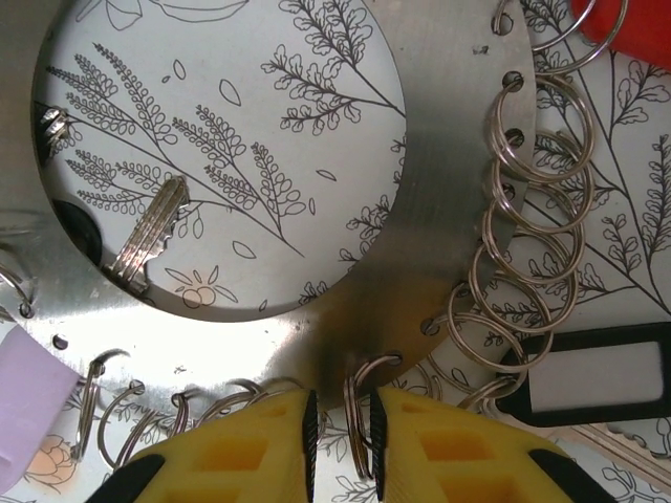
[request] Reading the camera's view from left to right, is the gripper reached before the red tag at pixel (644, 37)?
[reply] yes
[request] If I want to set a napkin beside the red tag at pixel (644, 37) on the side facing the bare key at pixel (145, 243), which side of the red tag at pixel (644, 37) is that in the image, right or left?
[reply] left
